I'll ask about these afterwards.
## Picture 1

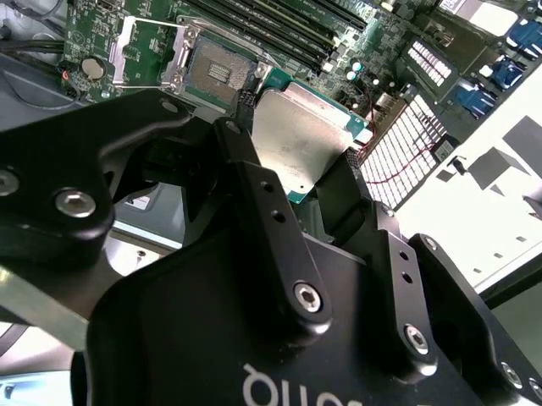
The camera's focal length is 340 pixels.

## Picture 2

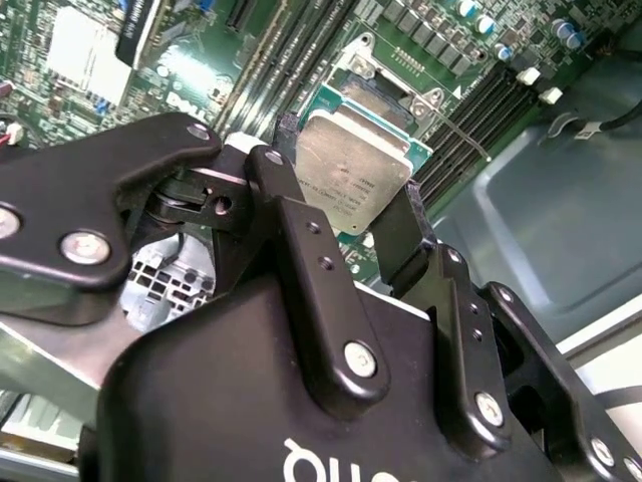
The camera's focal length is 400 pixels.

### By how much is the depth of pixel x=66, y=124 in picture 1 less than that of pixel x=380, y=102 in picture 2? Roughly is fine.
7 inches

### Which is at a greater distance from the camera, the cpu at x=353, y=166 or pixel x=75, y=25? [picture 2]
pixel x=75, y=25

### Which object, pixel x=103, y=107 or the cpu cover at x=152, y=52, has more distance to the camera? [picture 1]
the cpu cover at x=152, y=52

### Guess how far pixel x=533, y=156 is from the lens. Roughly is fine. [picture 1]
12 inches

